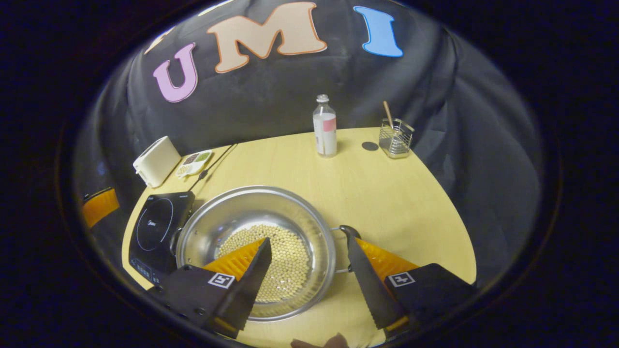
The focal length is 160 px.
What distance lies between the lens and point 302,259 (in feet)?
0.784

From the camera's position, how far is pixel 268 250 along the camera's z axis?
128 millimetres

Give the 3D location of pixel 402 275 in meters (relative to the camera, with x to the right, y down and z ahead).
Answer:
(0.055, 0.066, 0.062)

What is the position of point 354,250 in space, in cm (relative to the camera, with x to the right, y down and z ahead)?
(4.1, 7.5, 12.3)

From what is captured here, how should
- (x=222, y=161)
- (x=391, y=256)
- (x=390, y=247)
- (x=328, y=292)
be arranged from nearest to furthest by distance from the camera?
(x=391, y=256) < (x=328, y=292) < (x=390, y=247) < (x=222, y=161)

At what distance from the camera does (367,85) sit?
42.5cm

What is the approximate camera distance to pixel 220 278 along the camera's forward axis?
6.1 centimetres

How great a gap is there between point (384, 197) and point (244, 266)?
0.315 metres

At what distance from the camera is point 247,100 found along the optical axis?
0.460 metres

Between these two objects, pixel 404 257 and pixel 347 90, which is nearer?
pixel 404 257

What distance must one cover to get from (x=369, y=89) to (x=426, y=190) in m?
0.418

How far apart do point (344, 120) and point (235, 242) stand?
1.836 ft

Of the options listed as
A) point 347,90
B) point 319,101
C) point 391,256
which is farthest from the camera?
point 347,90

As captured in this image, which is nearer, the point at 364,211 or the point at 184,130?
the point at 364,211

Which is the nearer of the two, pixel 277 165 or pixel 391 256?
pixel 391 256

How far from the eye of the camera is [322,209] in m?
0.319

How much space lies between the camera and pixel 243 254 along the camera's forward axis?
10.4 centimetres

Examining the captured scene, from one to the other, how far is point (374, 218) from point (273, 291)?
247mm

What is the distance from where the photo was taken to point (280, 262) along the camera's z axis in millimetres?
236

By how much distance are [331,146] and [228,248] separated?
389 millimetres

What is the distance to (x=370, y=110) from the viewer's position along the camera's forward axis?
504 millimetres

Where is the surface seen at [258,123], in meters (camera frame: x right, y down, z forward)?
(-0.197, -0.238, 0.539)

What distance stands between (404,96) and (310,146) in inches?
17.11
